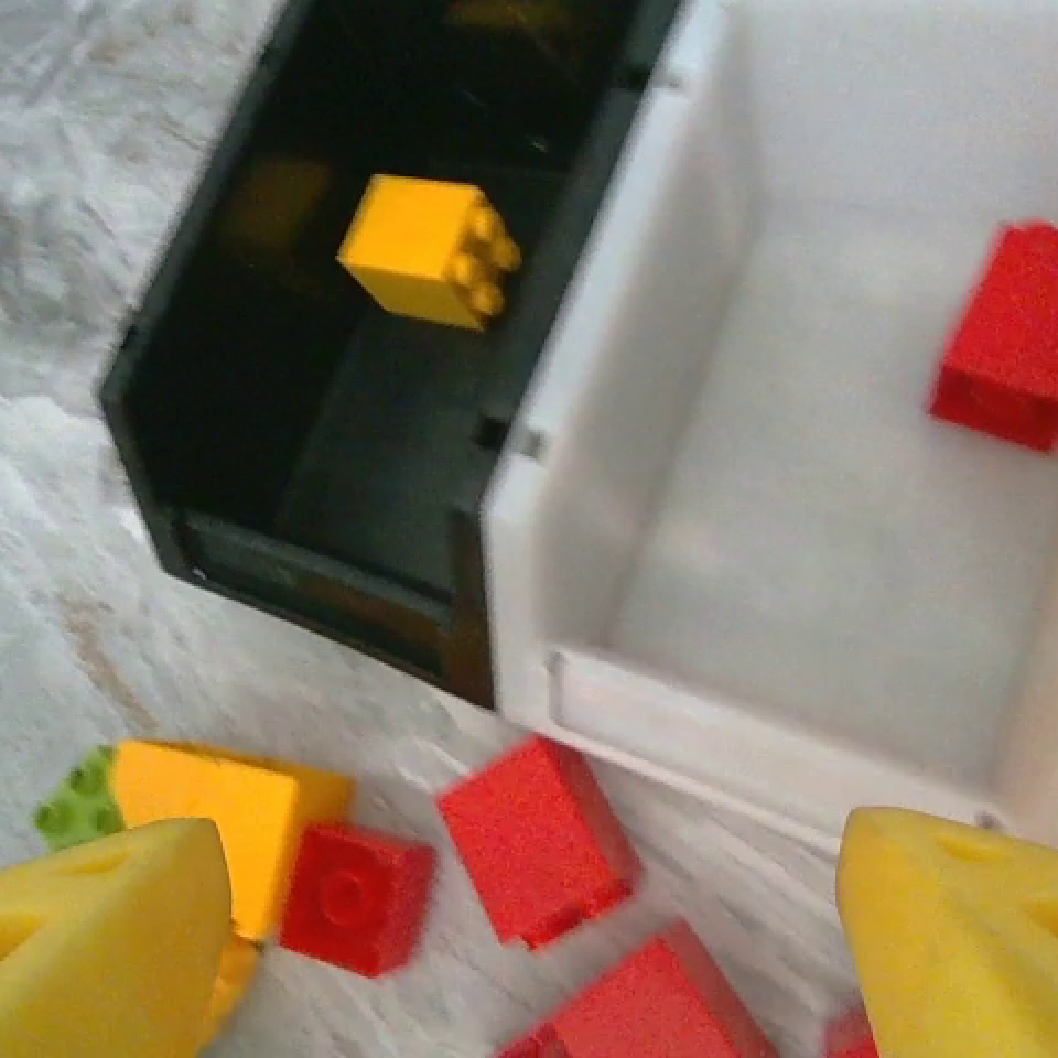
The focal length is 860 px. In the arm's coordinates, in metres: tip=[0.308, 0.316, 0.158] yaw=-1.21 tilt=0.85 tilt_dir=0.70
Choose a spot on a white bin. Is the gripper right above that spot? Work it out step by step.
White bin: at (796, 596)
Going straight down, the gripper lands at: (730, 841)
Gap right in the picture ≈ 0.023 m
Gap up in the picture ≈ 0.060 m
Picture right, in the arm's axes = (cos(yaw), sin(yaw)) = (cos(-1.21), sin(-1.21)) = (0.353, -0.936)
Picture up, in the arm's axes = (-sin(yaw), cos(yaw)) = (0.936, 0.353)
Move = gap right × picture right + gap up × picture up = 0.023 × (0.353, -0.936) + 0.060 × (0.936, 0.353) = (0.064, 0.000) m
Goal = tip + move = (0.308, 0.316) + (0.064, 0.000) = (0.372, 0.316) m
Distance to move = √(0.064² + 0.000²) = 0.064 m
Lined up (within 0.02 m)? 0.064 ≥ 0.02, so no
